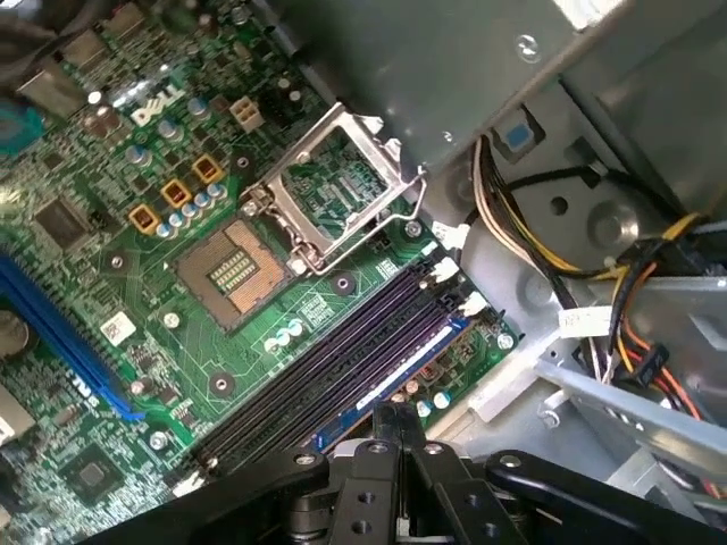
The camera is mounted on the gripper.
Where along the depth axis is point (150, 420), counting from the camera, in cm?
20.9 centimetres
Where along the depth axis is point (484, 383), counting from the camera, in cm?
23.3 centimetres
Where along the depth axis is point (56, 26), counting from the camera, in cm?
15.3 centimetres
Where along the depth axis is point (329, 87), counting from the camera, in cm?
21.8 centimetres
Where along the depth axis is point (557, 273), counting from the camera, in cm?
22.5 centimetres
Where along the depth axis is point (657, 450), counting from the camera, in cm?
17.4 centimetres
